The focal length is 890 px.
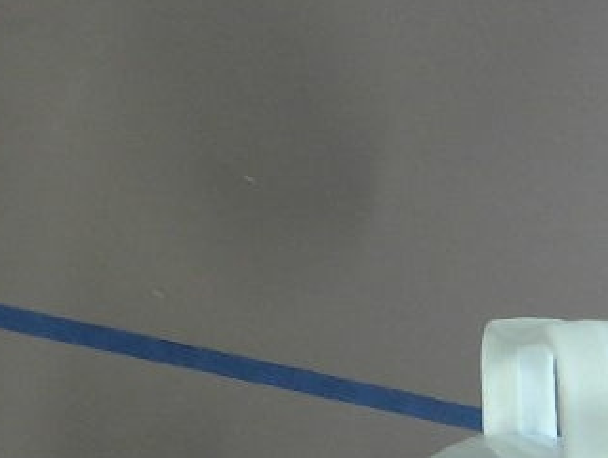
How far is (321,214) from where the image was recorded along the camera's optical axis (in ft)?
1.229

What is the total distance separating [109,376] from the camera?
0.375 meters

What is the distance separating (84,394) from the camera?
375 millimetres

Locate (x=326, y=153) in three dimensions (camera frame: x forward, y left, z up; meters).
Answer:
(0.374, -0.010, 0.032)

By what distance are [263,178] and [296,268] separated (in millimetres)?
40

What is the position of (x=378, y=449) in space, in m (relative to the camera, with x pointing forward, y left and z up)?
(0.379, -0.032, -0.095)

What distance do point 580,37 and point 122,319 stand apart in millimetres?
227

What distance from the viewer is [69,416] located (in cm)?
37.5

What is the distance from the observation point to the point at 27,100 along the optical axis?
1.214ft

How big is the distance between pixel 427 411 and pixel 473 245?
0.074m

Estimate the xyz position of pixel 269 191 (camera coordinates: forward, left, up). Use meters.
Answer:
(0.374, 0.014, 0.016)

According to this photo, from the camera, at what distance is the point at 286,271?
0.375 m

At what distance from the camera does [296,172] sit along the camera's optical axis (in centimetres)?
37.4

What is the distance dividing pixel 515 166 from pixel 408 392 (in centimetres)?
10.7

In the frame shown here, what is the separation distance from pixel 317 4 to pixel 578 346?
0.763 feet

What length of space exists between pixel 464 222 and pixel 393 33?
8.5 cm

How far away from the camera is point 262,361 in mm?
376

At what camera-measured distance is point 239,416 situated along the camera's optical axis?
0.377 m
